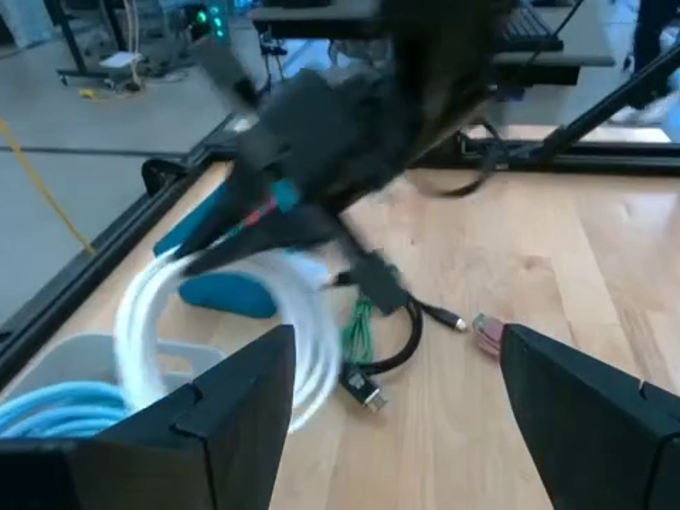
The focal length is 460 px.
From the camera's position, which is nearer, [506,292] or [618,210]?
[506,292]

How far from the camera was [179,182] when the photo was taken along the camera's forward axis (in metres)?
0.660

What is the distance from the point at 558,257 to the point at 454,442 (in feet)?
0.856

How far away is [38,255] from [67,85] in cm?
274.0

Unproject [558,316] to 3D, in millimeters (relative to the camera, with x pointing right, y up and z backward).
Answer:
(205, -58, -421)

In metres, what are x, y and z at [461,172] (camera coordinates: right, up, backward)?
(0.175, 0.119, -0.657)

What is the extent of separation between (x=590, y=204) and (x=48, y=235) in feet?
7.820

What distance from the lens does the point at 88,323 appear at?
45.7 centimetres

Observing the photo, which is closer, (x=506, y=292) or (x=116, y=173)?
(x=506, y=292)

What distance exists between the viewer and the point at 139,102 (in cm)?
369.1

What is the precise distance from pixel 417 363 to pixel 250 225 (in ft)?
0.683

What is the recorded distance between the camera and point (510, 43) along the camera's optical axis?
2.932 feet

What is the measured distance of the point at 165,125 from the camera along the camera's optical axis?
3.272m

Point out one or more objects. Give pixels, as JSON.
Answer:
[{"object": "black cable", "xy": [373, 344]}]

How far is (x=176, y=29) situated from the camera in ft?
13.774

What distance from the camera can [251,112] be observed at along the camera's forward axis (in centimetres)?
25.3

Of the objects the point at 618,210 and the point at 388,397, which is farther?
the point at 618,210

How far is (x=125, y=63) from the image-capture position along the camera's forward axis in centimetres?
384.7
